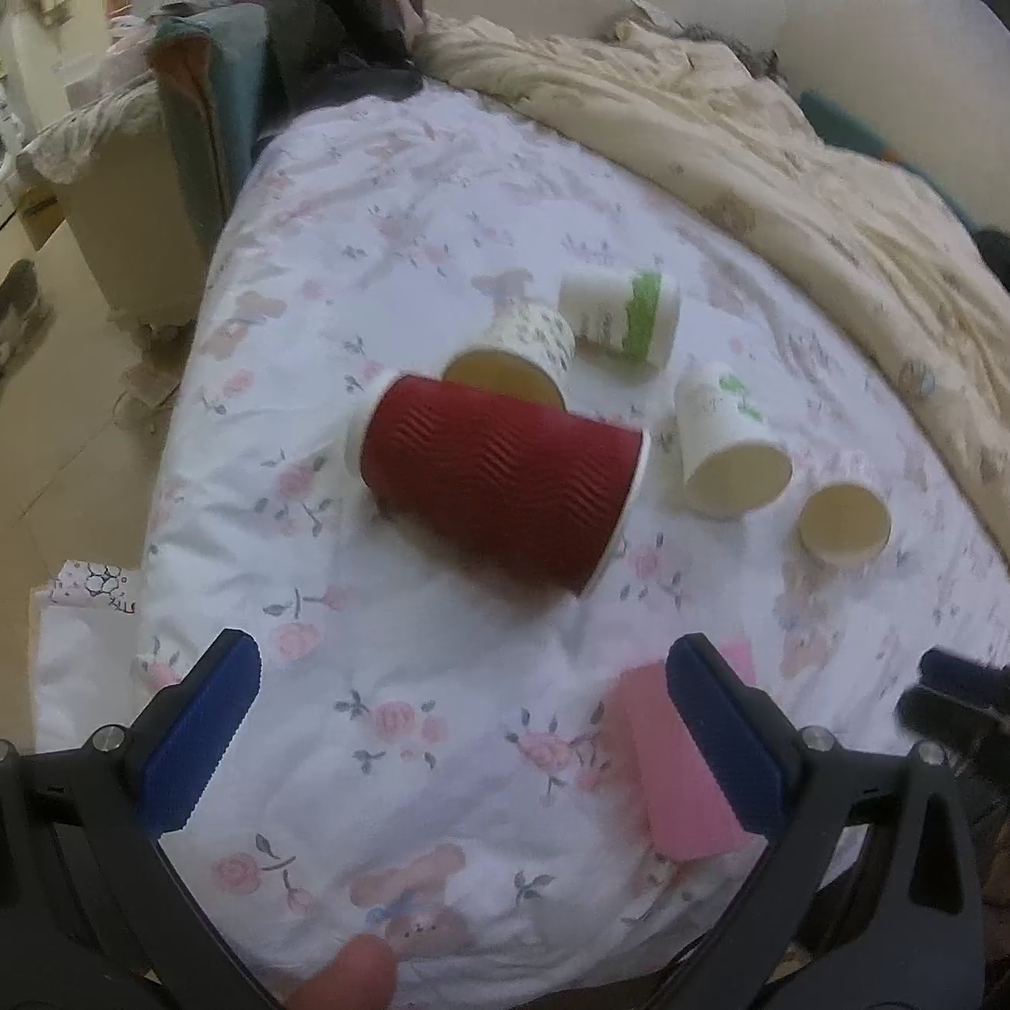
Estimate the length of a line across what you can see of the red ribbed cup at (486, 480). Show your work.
Actual size ≈ 11.9 cm
Edge pixels: (361, 445), (622, 518)
Apparent size = sqrt((622 - 361)^2 + (518 - 445)^2) = 271 px
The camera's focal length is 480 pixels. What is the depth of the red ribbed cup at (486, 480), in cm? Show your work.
Depth = focal length * actual size / apparent size = 480 * 11.9 / 271 = 21.1 cm
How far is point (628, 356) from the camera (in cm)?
33.4
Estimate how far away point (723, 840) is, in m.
0.141
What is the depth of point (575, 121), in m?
0.509
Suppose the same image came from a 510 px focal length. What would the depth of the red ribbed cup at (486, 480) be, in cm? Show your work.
Depth = focal length * actual size / apparent size = 510 * 11.9 / 271 = 22.4 cm
